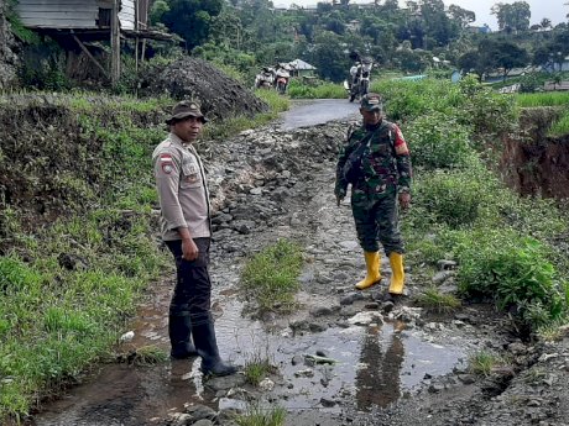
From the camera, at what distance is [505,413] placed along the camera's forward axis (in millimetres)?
3917

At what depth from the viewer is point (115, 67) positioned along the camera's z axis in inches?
585

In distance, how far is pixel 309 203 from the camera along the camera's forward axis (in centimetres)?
975

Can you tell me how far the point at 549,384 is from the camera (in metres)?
4.14

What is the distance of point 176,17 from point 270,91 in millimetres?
6605

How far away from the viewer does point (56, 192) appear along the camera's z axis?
308 inches

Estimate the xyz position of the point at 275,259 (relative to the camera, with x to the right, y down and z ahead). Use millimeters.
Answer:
(-91, 473, 7047)

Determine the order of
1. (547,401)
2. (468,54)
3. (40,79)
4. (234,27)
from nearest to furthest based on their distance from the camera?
1. (547,401)
2. (40,79)
3. (234,27)
4. (468,54)

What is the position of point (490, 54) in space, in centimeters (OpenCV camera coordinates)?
(1185, -911, 3966)

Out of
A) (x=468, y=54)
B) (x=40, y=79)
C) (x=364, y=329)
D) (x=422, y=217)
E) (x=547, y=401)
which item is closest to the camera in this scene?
(x=547, y=401)

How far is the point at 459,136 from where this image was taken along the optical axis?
10834 millimetres

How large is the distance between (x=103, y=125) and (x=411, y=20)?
51811 mm

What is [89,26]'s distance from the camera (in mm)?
15372

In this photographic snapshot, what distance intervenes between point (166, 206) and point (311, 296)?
2.16 metres

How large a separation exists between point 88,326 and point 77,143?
4090 mm

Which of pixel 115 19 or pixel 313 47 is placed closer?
pixel 115 19

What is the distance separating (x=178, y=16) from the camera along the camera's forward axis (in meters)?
24.3

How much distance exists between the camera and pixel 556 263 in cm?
695

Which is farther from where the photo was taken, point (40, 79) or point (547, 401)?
point (40, 79)

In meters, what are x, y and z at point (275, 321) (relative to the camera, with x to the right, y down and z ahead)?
(-0.07, 0.88, 5.67)

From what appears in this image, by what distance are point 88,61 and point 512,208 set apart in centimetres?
1059

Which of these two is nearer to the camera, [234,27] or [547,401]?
[547,401]

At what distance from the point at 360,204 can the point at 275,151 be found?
5757mm
